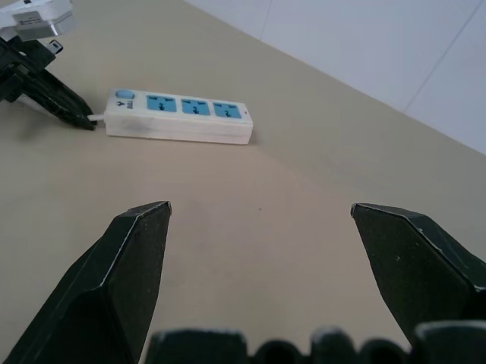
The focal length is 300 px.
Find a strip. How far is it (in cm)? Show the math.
Location: (178, 117)
Opposite edges: (105, 111), (252, 121)
Size in the image = √((252 − 105)² + (121 − 111)²) = 147 px
True size ≈ 16.8 cm
Depth = focal length × true size ÷ size in the image = 300 × 16.8 ÷ 147 = 34.3 cm
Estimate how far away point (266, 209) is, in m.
0.328
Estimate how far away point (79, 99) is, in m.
0.324
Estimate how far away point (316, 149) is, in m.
0.440
